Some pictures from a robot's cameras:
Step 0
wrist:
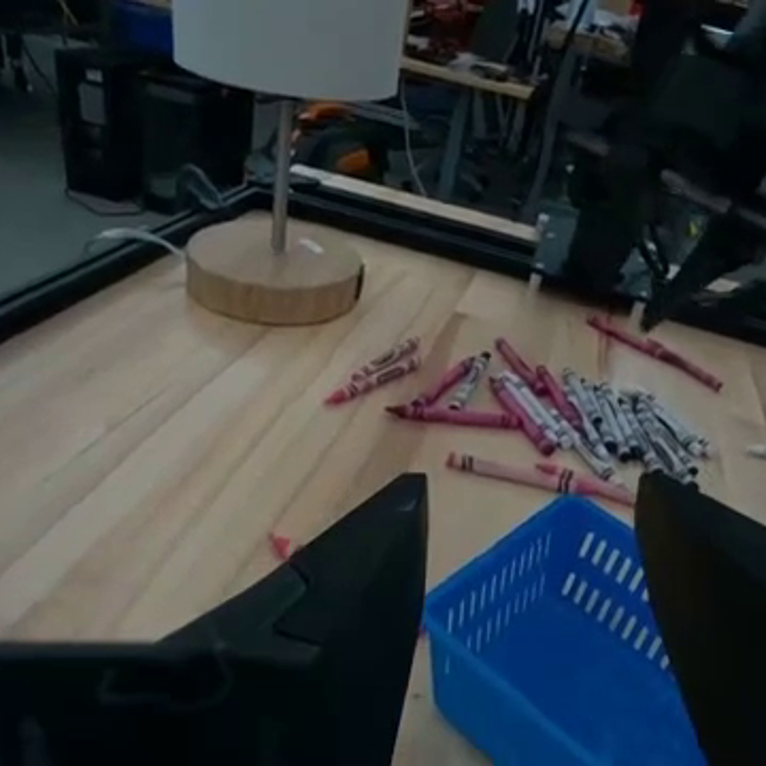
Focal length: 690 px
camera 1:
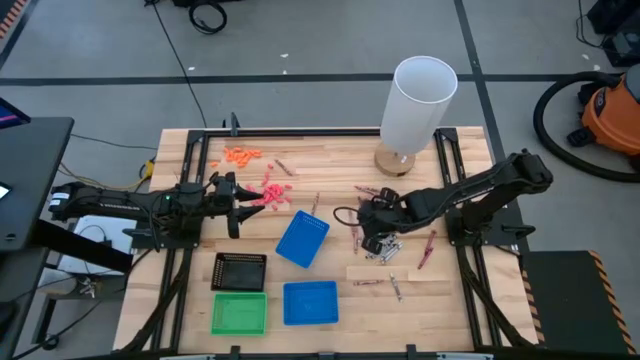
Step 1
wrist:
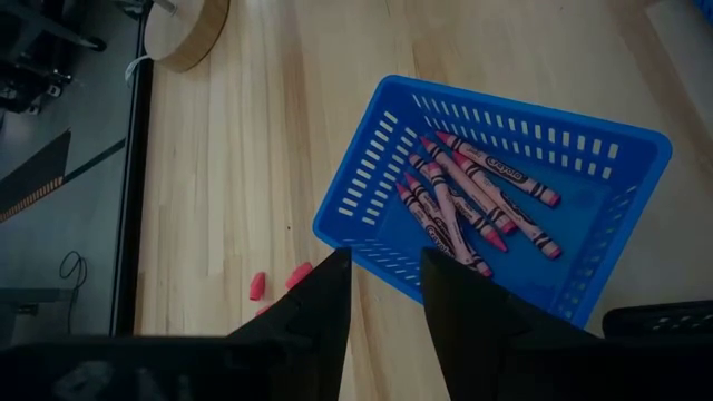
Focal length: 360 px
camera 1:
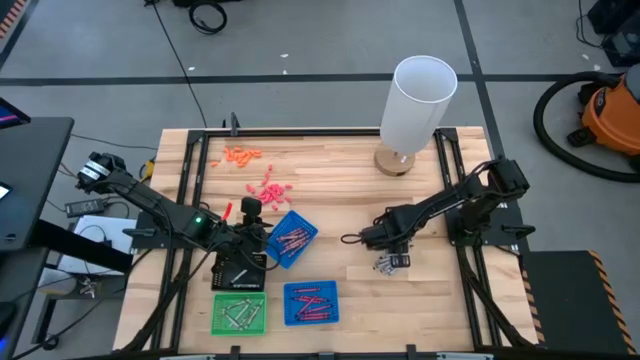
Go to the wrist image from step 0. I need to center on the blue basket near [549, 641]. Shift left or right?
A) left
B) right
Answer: B
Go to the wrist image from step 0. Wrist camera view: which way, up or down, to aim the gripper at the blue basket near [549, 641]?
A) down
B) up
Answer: A
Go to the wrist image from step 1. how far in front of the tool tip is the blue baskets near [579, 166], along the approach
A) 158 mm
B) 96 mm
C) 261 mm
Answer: B
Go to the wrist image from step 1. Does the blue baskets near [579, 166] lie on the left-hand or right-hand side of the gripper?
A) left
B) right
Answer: B
